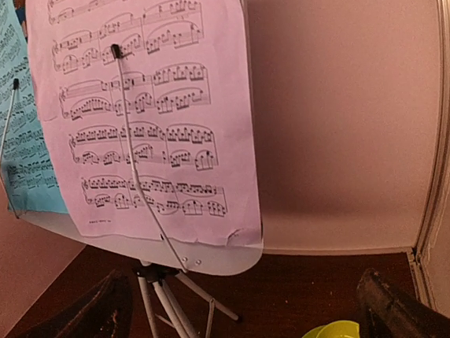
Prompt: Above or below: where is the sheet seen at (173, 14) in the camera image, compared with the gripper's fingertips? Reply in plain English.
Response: The sheet seen at (173, 14) appears above the gripper's fingertips in the camera image.

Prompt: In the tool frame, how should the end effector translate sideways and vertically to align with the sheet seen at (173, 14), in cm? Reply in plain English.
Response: The alignment correction needed for the sheet seen at (173, 14) in the end effector's frame is 4.9 cm left and 10.5 cm up.

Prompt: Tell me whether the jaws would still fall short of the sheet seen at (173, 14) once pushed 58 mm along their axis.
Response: Yes.

